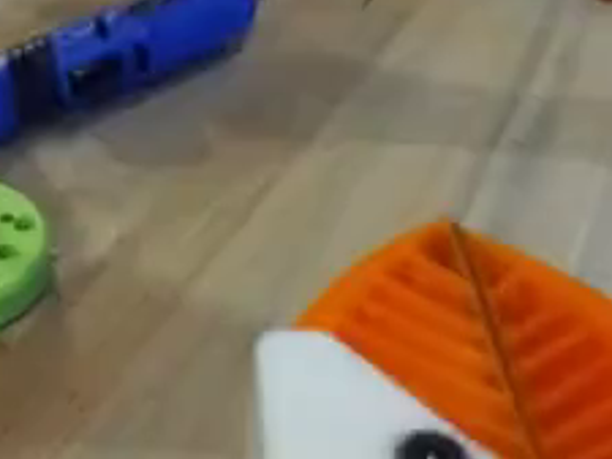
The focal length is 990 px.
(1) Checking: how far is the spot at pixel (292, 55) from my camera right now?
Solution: 602 millimetres
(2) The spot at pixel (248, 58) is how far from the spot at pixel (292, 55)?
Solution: 28 millimetres
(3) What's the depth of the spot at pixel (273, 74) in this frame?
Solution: 581 millimetres
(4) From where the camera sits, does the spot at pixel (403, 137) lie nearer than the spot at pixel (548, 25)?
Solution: yes
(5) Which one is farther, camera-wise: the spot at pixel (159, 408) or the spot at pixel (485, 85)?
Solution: the spot at pixel (485, 85)
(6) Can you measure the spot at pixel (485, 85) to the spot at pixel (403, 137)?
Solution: 85 millimetres
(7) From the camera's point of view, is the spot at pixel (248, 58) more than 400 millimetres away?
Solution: yes
